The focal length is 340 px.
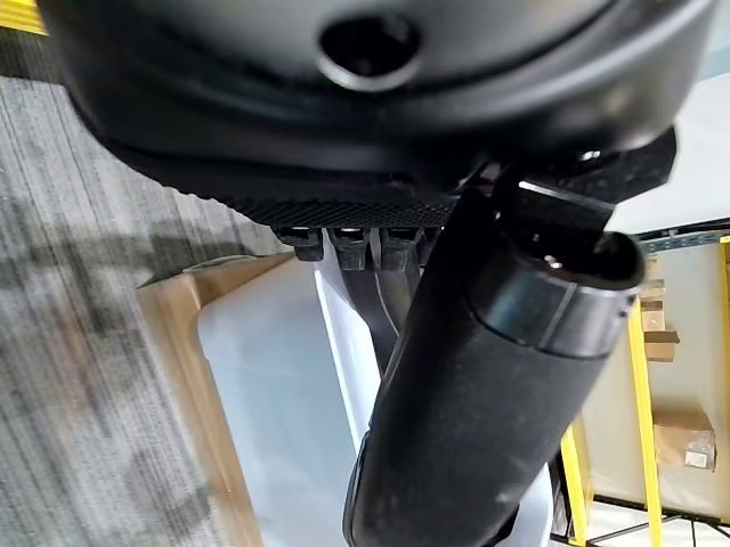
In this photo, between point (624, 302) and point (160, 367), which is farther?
point (160, 367)

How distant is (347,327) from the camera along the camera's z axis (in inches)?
10.37

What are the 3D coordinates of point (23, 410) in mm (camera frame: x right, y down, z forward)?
(-458, 153, 429)

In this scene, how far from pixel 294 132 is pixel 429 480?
0.07m

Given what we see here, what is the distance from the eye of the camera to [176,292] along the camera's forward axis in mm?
496

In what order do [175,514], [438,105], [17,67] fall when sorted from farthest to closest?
[175,514], [17,67], [438,105]

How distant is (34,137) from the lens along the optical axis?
0.45m

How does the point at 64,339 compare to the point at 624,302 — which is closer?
the point at 624,302

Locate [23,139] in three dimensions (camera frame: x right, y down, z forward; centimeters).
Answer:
(-47.9, -19.9, 44.5)

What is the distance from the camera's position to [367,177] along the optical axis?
2.38 inches

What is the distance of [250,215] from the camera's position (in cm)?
10.3

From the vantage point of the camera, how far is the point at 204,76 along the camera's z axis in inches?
1.80

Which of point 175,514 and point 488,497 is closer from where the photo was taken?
point 488,497

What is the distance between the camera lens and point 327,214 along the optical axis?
10.0 cm

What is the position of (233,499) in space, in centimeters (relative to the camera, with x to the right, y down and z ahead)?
(-24.3, 33.6, 55.4)

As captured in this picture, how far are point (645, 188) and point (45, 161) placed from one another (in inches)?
26.23

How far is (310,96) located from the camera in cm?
4.9

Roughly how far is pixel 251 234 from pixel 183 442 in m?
0.39

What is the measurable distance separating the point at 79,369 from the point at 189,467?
0.23 meters

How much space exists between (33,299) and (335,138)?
0.60 meters

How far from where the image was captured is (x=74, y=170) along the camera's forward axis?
48.8 cm

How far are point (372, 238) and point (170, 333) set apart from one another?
1.564ft

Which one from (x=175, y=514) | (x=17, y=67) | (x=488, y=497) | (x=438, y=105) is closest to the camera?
(x=438, y=105)
